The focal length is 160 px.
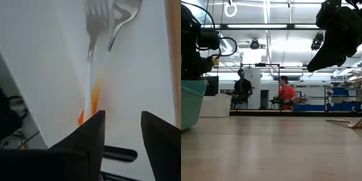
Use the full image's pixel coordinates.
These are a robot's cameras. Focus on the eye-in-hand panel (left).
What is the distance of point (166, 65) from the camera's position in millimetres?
160

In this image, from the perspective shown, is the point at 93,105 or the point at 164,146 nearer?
the point at 164,146

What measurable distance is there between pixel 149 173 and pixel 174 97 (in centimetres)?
8.4

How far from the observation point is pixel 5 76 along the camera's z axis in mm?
1906

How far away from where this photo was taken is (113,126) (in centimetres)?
23.1

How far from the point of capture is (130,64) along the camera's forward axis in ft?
0.591

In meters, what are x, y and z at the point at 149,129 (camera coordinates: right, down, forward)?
(0.033, 0.022, 0.087)

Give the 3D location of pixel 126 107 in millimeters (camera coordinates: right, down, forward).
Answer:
(47, 23, 208)

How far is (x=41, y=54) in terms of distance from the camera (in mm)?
183

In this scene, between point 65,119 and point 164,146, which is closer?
point 164,146

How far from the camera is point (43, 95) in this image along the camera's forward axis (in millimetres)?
185

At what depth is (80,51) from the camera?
0.208m

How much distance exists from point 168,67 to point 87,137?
0.130m

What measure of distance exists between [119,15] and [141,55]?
46 mm

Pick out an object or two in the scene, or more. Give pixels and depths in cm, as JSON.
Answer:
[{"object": "spoon", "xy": [122, 18], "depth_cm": 16.2}, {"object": "fork", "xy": [95, 30], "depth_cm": 18.5}, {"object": "white tray", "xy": [140, 75], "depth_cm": 17.9}]

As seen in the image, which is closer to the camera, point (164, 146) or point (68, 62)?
point (164, 146)

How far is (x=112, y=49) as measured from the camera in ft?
0.603

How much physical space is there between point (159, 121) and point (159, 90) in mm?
103
